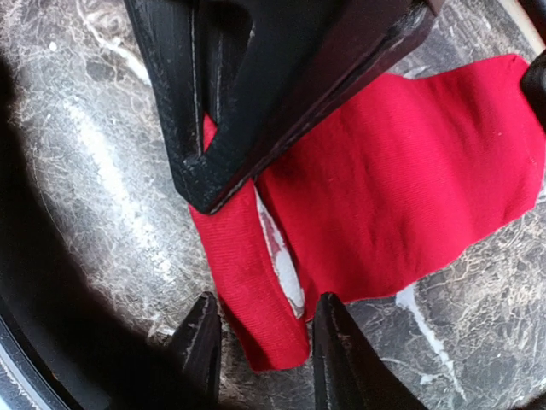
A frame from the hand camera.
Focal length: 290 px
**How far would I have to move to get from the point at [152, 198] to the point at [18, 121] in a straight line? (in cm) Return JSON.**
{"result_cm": 7.4}

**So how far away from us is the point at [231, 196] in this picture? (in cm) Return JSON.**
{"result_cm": 8.0}

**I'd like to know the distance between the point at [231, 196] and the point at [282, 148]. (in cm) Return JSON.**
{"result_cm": 2.0}

